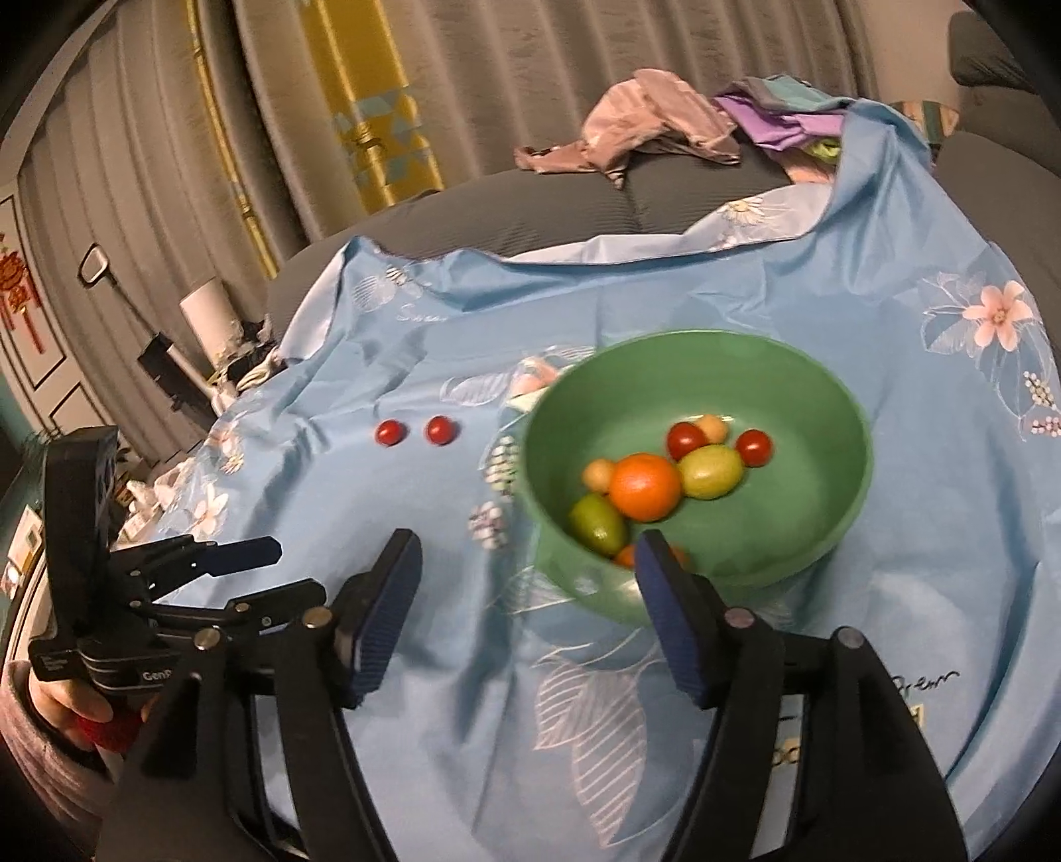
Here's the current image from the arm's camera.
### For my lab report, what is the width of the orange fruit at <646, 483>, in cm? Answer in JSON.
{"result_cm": 4.5}

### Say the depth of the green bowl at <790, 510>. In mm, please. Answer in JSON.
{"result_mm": 221}

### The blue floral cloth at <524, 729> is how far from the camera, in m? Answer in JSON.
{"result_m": 0.169}

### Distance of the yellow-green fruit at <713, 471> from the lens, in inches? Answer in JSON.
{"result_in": 9.3}

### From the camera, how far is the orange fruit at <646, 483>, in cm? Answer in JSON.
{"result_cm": 23.6}

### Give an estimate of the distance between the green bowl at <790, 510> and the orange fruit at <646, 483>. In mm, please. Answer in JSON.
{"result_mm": 100}

